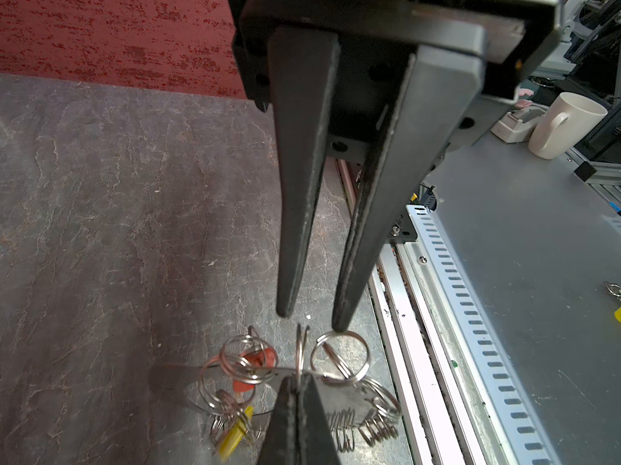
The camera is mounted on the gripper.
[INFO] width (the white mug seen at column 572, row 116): 3.3 inches.
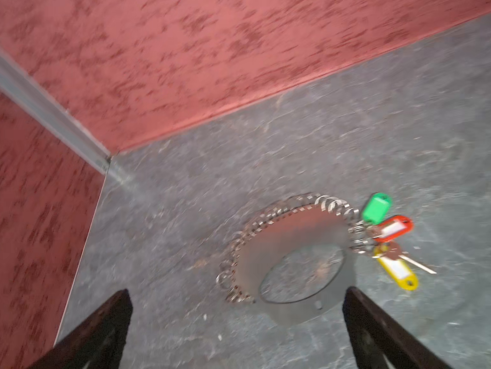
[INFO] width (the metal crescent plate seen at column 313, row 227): 5.8 inches.
